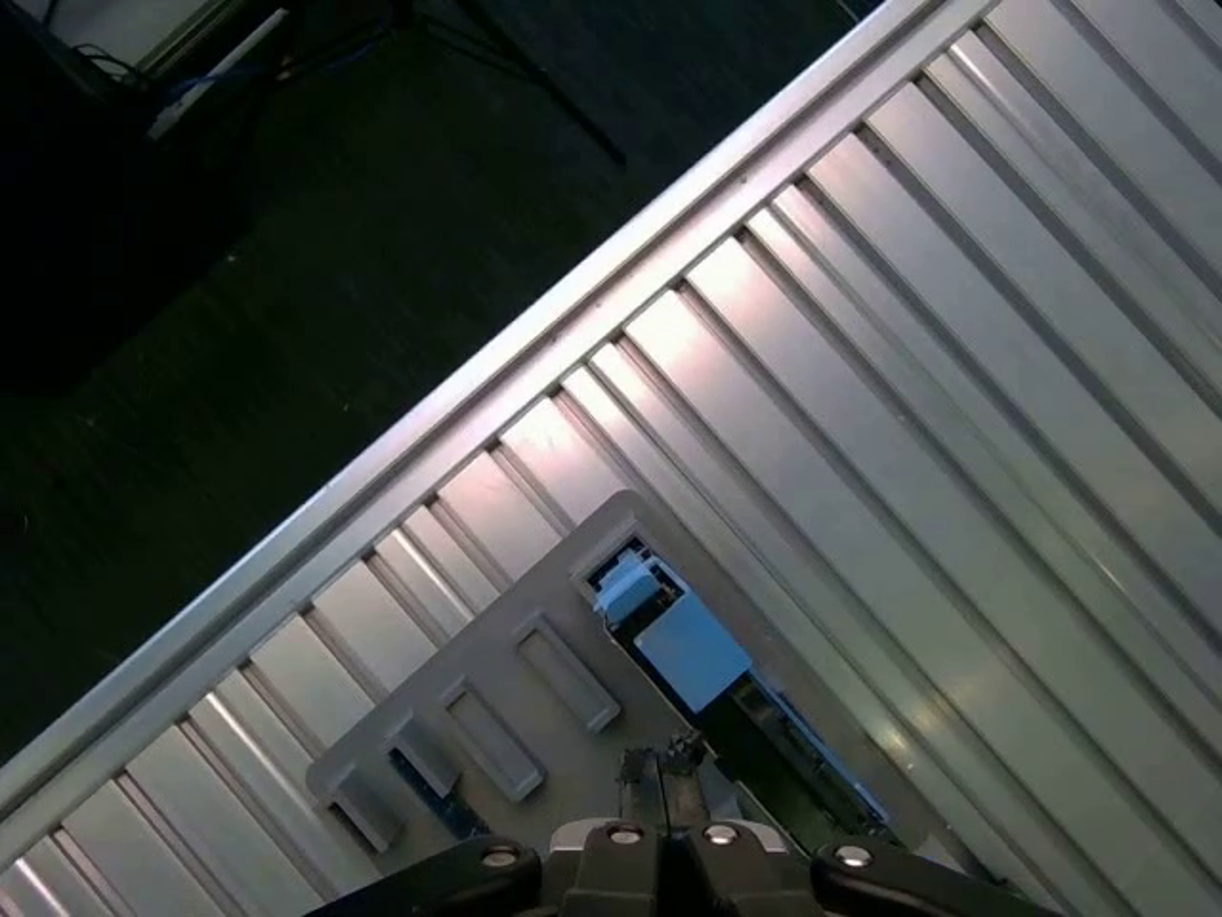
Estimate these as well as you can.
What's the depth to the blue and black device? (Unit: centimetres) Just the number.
21

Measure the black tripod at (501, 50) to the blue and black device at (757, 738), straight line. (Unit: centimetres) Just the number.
119

